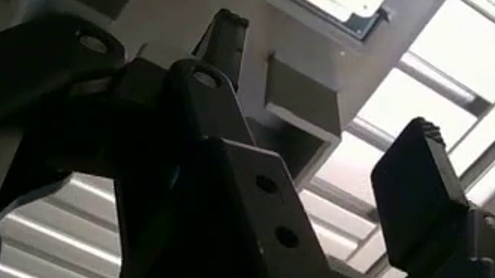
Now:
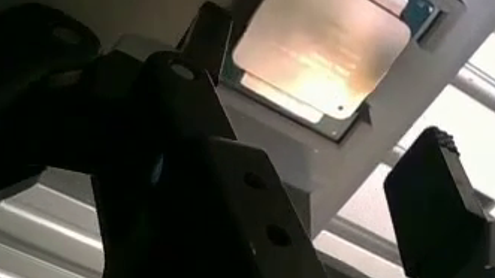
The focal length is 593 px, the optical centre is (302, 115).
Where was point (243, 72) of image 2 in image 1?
out of view
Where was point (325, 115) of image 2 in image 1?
[352, 14]
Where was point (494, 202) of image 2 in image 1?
[491, 105]
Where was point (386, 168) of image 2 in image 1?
[400, 72]
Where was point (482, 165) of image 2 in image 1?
[481, 72]
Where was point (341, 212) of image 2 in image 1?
[363, 112]
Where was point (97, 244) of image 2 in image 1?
hidden
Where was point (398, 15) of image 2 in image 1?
out of view
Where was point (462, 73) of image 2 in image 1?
out of view
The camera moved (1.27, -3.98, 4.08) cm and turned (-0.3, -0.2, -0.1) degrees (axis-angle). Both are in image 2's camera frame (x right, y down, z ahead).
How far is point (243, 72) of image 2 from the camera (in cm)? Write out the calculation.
In image 1: out of view, so can't triangulate
Estimated depth ≈ 17.8 cm
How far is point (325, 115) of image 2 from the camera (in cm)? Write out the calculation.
In image 1: (352, 14)
Lens distortion: small
Without the rotation = (352, 14) rotated by (0.3, 0.2, 0.1) degrees = (354, 11)
Shift in y = 11 − 115 = -104 px
Pixels from centre = 11 − 115 = -104 px
Depth = (focal length × move down − pixels from centre × move ahead) / shift = (593 × (-3.98) − (-104) × 4.08) / (-104) = (-2360.14 − (-424.32)) / (-104) = -1935.82 / (-104) = 18.6 cm
